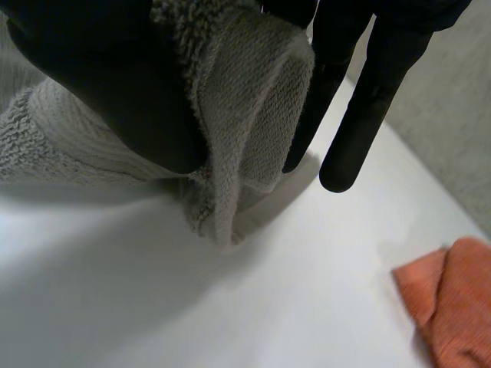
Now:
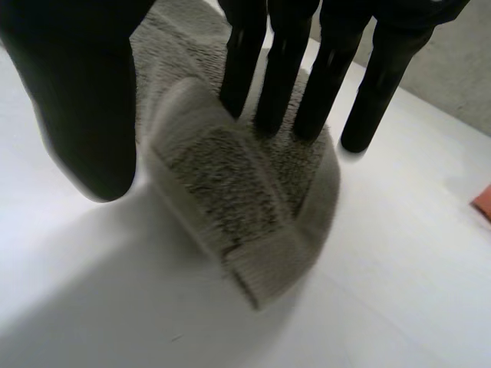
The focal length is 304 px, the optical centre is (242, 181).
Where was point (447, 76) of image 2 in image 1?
[440, 137]
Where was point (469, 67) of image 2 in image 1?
[460, 136]
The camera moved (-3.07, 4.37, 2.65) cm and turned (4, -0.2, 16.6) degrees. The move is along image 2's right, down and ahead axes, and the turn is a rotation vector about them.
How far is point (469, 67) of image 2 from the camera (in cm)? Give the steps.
Same point in image 1: (460, 136)
Lens distortion: small
Without the rotation = (460, 136) rotated by (-4, 0.2, -16.6) degrees = (440, 98)
Parallax in y = 98 - 67 = 31 px
Pixels from centre = 98 - 181 = -83 px
Depth = (focal length * move down - pixels from centre * move ahead) / parallax = (304 * 4.37 - (-83) * 2.65) / 31 = (1328.48 - (-219.95)) / 31 = 1548.43 / 31 = 49.9 cm
